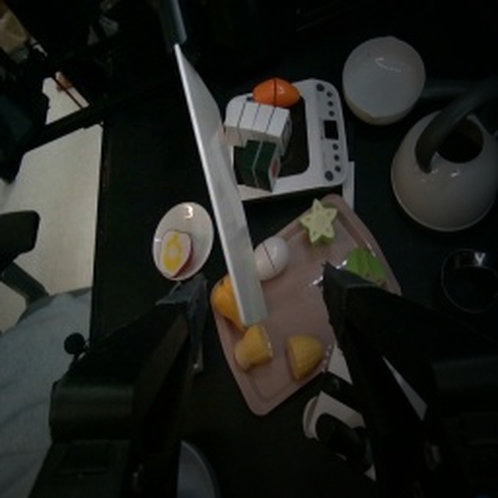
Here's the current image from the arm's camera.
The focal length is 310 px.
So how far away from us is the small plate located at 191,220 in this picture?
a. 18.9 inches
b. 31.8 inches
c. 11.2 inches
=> a.
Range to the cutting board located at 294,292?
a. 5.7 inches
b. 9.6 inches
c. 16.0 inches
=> c.
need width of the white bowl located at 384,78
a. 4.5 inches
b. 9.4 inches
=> a.
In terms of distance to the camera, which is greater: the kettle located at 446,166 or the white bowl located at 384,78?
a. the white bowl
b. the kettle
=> a.
